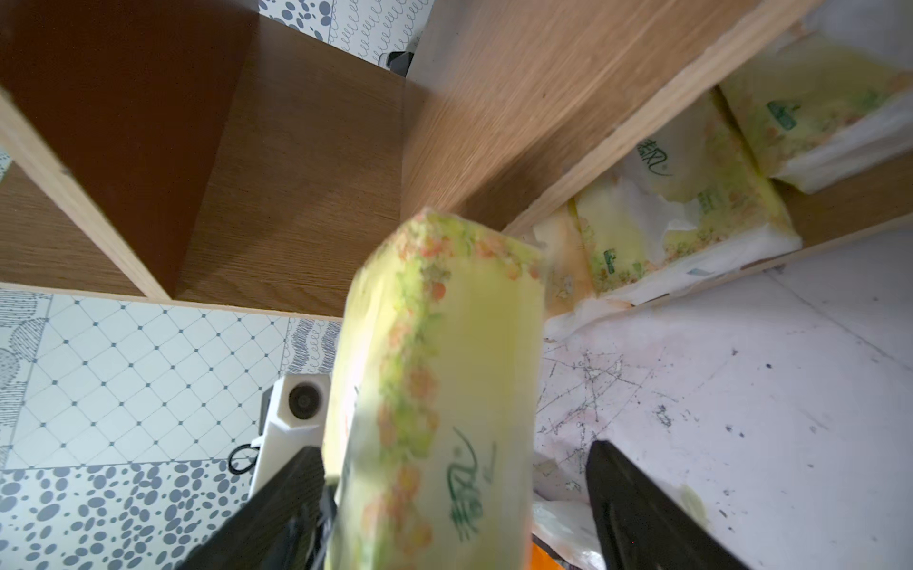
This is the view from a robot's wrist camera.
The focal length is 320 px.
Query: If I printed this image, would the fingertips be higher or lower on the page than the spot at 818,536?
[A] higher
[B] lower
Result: A
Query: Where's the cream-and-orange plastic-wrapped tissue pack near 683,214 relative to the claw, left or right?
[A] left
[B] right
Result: B
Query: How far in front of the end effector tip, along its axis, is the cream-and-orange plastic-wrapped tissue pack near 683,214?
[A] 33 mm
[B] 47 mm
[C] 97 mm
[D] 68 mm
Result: C
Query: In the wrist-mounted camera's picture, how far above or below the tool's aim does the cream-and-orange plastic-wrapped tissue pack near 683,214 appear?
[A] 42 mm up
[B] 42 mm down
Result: A
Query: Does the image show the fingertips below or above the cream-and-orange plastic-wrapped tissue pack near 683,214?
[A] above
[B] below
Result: B
